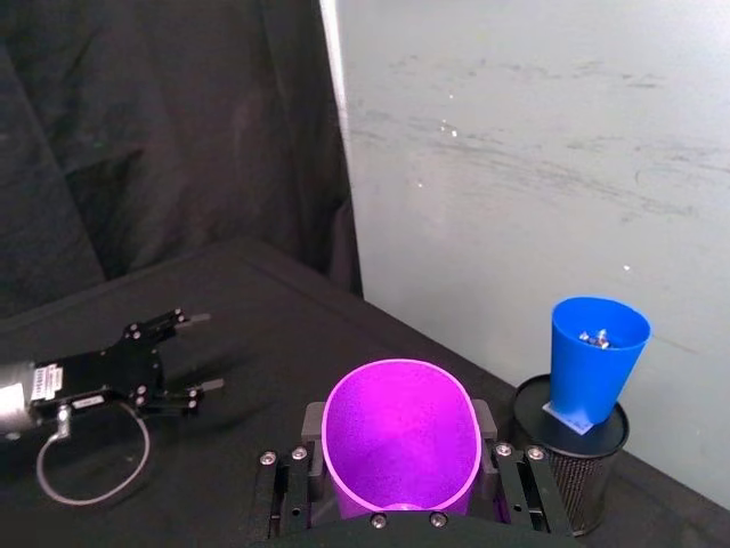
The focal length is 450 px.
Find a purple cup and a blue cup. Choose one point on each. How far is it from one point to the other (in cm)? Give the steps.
Purple cup: pixel (402, 438), depth ≈ 17.0 cm
Blue cup: pixel (589, 373), depth ≈ 30.3 cm
Gap across the image ≈ 13.8 cm
Depth gap = 30.3 - 17.0 = 13.3 cm
Straight-line distance = √(gap across the image² + depth gap²) = √(13.8² + 13.3²) = 19.2 cm
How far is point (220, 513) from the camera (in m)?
0.39
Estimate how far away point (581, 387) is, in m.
0.31
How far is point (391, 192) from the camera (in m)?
0.96
